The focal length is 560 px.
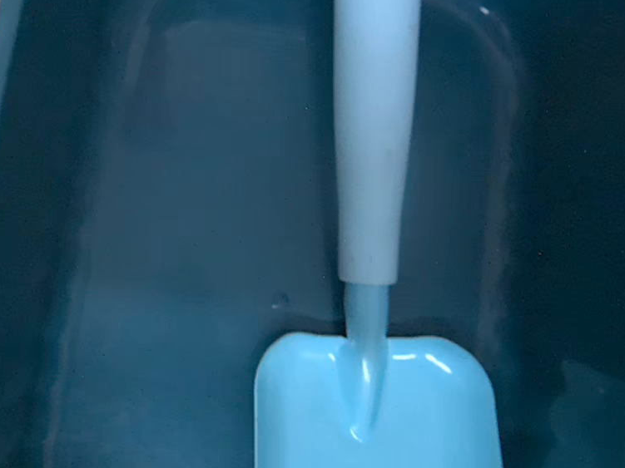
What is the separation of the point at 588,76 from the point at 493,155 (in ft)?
0.109

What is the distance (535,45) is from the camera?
203 mm

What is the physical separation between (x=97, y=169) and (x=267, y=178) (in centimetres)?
5.6

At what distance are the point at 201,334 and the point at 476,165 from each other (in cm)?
10.4

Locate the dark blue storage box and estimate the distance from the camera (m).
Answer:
(54,76), 0.139 m

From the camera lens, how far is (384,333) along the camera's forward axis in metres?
0.184

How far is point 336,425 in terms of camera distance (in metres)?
0.176

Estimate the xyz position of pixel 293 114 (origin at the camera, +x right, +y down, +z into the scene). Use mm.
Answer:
(-8, -38, 192)

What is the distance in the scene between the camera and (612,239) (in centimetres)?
16.9

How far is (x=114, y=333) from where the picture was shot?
17.0 centimetres

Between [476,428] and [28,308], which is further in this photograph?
[476,428]

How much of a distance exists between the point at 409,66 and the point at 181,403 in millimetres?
118

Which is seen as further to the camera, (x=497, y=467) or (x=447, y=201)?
(x=447, y=201)

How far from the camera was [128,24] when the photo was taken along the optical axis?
17.8 cm

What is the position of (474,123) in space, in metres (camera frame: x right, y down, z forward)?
(0.050, -0.034, 0.205)

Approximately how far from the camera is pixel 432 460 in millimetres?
179

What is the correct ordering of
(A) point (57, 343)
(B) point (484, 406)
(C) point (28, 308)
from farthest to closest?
1. (B) point (484, 406)
2. (A) point (57, 343)
3. (C) point (28, 308)

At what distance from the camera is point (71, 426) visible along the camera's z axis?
0.538ft
